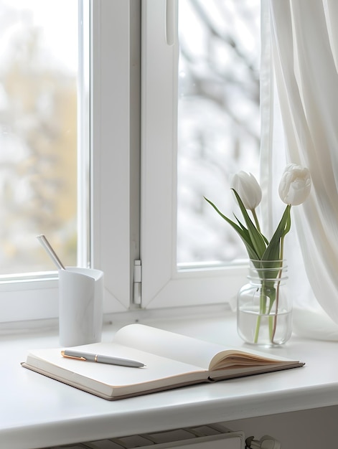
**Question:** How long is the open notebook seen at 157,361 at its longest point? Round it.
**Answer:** approx. 0.4 m

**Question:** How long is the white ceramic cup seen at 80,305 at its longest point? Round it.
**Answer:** approx. 0.1 m

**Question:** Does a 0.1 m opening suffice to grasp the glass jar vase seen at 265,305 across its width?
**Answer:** yes

